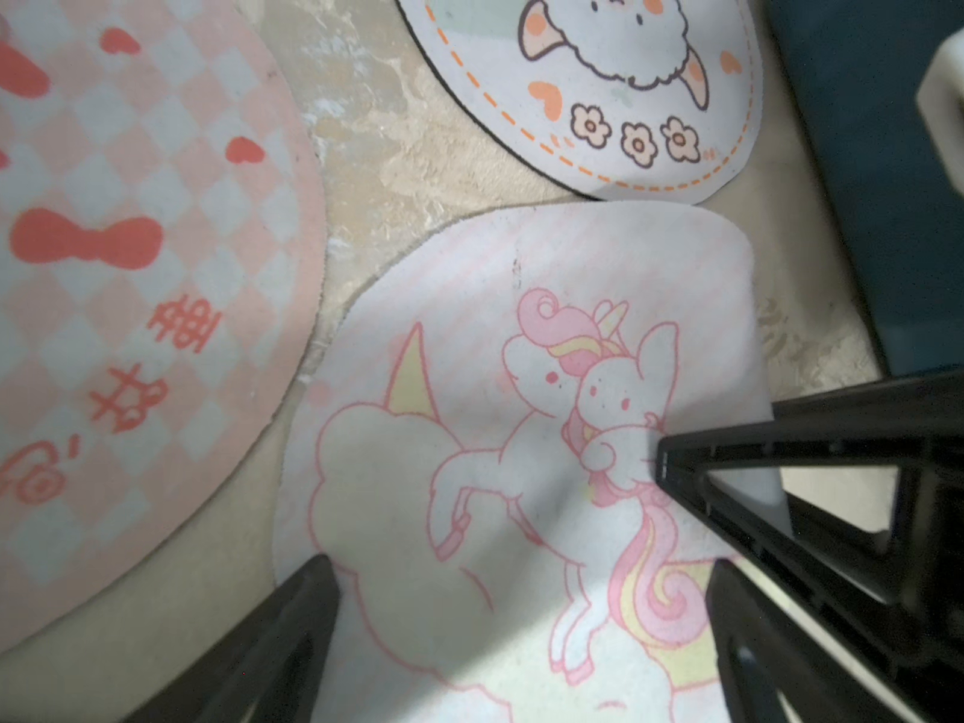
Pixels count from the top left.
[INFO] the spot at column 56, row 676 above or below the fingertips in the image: Below
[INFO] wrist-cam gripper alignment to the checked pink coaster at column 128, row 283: Left: 85mm, up: 61mm
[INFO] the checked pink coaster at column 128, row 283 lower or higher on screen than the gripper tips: Higher
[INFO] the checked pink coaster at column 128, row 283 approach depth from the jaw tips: 20mm
